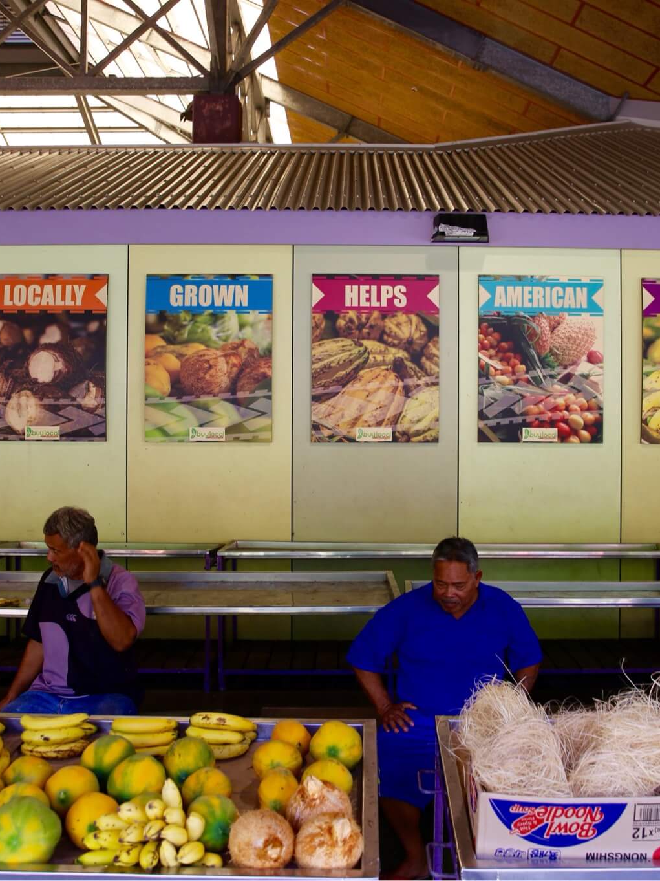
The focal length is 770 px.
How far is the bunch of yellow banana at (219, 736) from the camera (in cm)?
247.3
